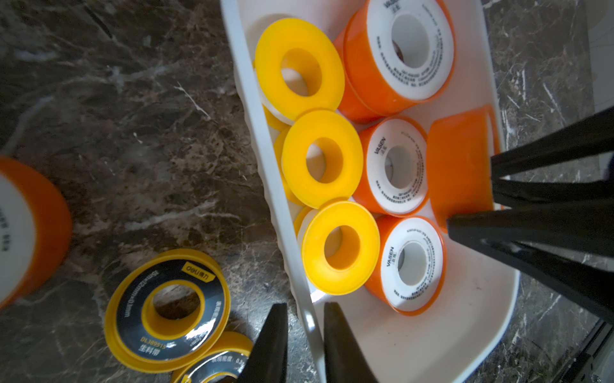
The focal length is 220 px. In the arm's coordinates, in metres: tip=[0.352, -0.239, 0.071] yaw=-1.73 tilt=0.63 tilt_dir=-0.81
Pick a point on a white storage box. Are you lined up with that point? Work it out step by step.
White storage box: at (431, 347)
Spot straight below the gripper: (304, 312)
Gap right in the image ≈ 0.098 m
Gap up in the image ≈ -0.048 m
Image right, in the arm's axes = (cos(yaw), sin(yaw)) = (cos(-1.73), sin(-1.73)) = (-0.159, -0.987)
Image up, in the arm's axes = (-sin(yaw), cos(yaw)) = (0.987, -0.159)
Move = gap right × image right + gap up × image up = 0.098 × (-0.159, -0.987) + (-0.048) × (0.987, -0.159) = (-0.063, -0.089) m
Goal = tip + move = (0.352, -0.239) + (-0.063, -0.089) = (0.289, -0.328) m
Distance to move = √((-0.063)² + (-0.089)²) = 0.109 m
Lined up (within 0.02 m)? 0.109 ≥ 0.02, so no
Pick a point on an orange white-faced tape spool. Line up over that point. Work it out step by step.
Orange white-faced tape spool: at (406, 281)
Spot straight below the gripper: (304, 312)
Gap right in the image ≈ 0.102 m
Gap up in the image ≈ -0.015 m, after correcting for the viewing angle (in raw pixels, the point is above the landing spot)
Image right, in the arm's axes = (cos(yaw), sin(yaw)) = (cos(-1.73), sin(-1.73)) = (-0.159, -0.987)
Image up, in the arm's axes = (-sin(yaw), cos(yaw)) = (0.987, -0.159)
Move = gap right × image right + gap up × image up = 0.102 × (-0.159, -0.987) + (-0.015) × (0.987, -0.159) = (-0.031, -0.098) m
Goal = tip + move = (0.352, -0.239) + (-0.031, -0.098) = (0.321, -0.337) m
Distance to move = √((-0.031)² + (-0.098)²) = 0.103 m
Lined up already (within 0.02 m)? 0.103 ≥ 0.02, so no
